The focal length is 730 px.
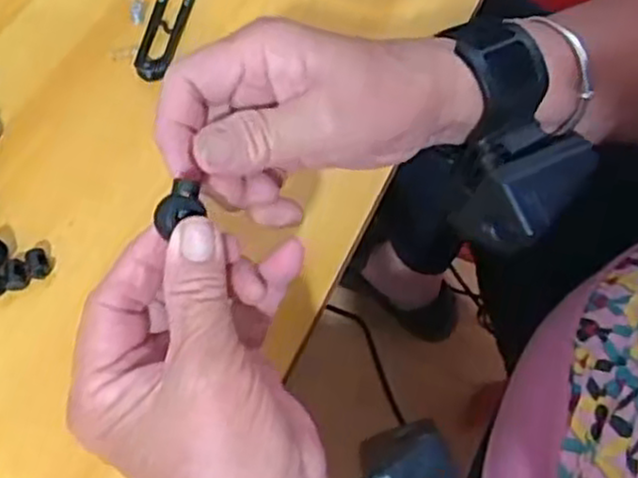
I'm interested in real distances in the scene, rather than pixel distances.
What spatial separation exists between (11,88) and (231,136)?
20.8 centimetres

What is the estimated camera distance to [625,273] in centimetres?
34.7

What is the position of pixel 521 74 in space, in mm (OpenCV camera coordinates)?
(80, -65, 280)

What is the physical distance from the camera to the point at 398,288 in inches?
30.88

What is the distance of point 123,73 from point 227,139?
0.595 feet

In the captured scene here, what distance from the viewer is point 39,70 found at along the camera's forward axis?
41.1 centimetres

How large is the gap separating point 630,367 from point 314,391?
55.5 cm

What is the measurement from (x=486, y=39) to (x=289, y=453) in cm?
17.0

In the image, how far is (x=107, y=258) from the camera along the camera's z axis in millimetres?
360

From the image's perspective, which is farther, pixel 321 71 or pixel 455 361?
pixel 455 361

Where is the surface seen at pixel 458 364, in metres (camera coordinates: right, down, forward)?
(0.155, 0.138, 0.813)

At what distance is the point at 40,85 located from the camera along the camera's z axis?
40.6 centimetres

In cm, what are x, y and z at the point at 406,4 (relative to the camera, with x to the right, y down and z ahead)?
(5.4, -14.5, 43.8)

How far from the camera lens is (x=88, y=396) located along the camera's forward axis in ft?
0.786

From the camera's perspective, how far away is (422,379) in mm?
816

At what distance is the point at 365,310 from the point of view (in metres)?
0.822

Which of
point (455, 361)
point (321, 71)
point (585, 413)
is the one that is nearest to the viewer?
point (321, 71)

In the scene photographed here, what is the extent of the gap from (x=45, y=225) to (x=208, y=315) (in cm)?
16.9

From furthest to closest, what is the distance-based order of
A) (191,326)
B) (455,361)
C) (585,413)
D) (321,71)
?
1. (455,361)
2. (585,413)
3. (321,71)
4. (191,326)

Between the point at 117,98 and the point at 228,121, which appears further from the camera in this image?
the point at 117,98

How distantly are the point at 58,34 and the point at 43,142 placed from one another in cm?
7.7

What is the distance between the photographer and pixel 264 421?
0.231 m
